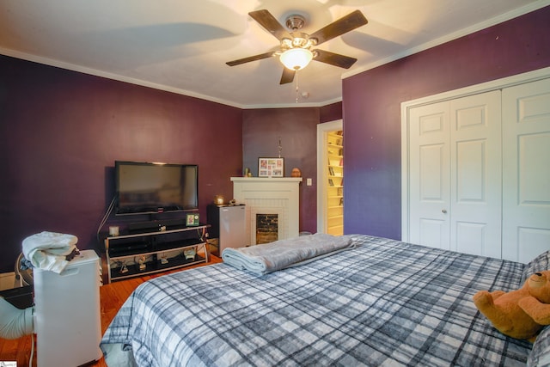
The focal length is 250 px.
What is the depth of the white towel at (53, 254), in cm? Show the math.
Opposite edges: (21, 248), (76, 248)
Physical size ≈ 31.9 cm
Size in pixels = 76 − 21 = 55 px
Distance from the camera = focal length × physical size / size in pixels = 250 × 31.9 / 55 = 145.0 cm
